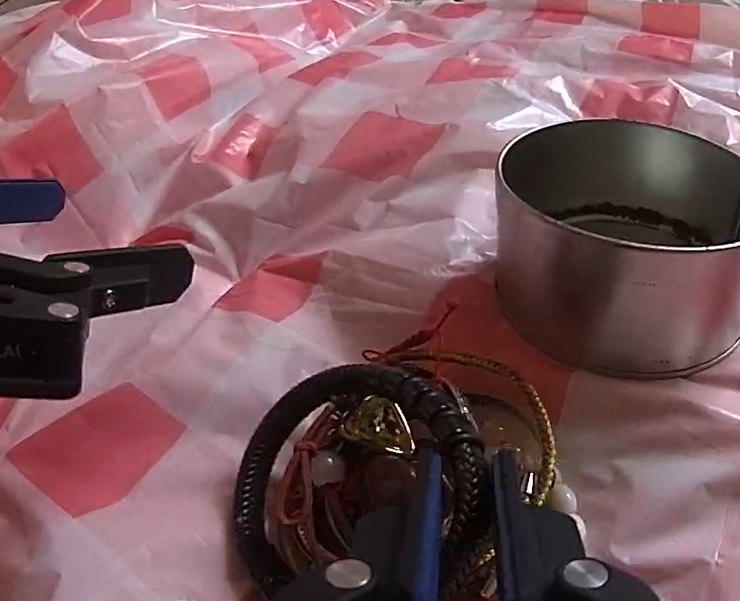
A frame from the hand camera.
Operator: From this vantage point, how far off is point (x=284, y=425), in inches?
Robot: 6 inches
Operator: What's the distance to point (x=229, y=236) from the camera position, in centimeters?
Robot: 29 centimeters
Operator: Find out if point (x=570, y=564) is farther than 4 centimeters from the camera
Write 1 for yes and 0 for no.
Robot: 1
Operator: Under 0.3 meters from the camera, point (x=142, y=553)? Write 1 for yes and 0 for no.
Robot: 1
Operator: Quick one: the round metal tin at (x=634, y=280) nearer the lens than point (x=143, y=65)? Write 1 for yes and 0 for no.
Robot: 1
